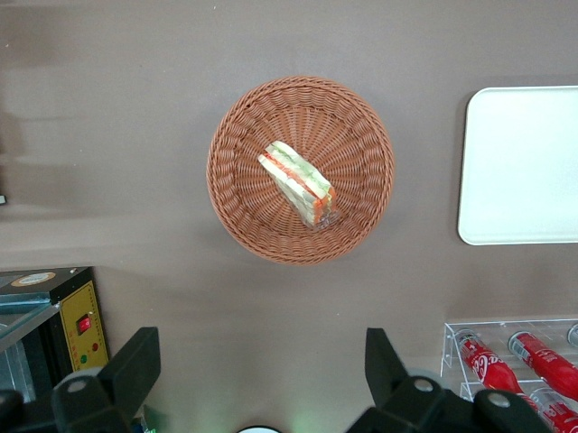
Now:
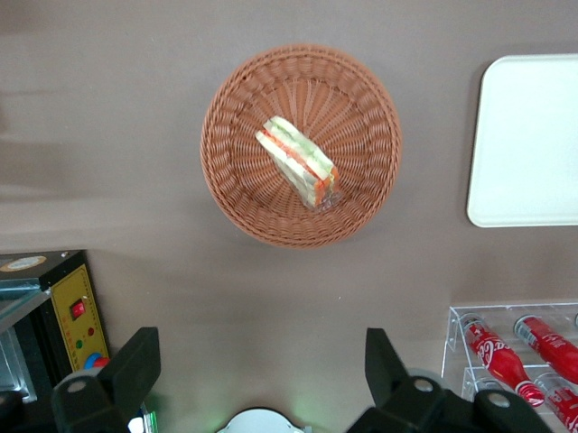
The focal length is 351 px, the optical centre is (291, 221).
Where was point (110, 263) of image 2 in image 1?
[116, 280]
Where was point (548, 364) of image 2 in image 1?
[542, 380]
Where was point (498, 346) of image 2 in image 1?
[492, 360]
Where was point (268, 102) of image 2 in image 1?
[270, 128]
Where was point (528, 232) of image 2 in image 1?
[517, 250]
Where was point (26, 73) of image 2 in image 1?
[47, 101]
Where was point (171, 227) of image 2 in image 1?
[176, 245]
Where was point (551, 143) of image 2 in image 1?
[533, 166]
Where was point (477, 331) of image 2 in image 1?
[471, 346]
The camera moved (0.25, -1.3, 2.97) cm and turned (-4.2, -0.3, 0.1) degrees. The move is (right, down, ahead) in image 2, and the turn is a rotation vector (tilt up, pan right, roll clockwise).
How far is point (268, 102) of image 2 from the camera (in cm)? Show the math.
Same point in image 1: (270, 128)
Lens distortion: small
Without the rotation = (270, 128) rotated by (4.2, 0.3, -0.1) degrees = (271, 100)
Shift in x = 271 - 268 = 3 px, too small to triangulate
Depth ~ 53.0 cm
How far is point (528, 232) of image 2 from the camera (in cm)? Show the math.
Same point in image 1: (517, 250)
Lens distortion: small
Without the rotation = (517, 250) rotated by (4.2, 0.3, -0.1) degrees = (519, 224)
Shift in x = 519 - 528 = -9 px, too small to triangulate
Depth ~ 59.8 cm
